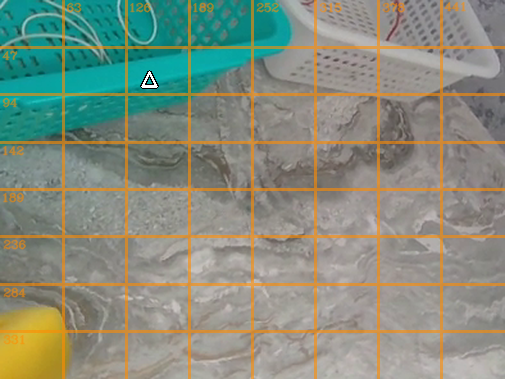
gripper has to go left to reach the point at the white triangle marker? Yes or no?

Yes

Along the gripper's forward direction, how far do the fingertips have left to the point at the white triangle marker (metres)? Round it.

Approx. 0.20 meters

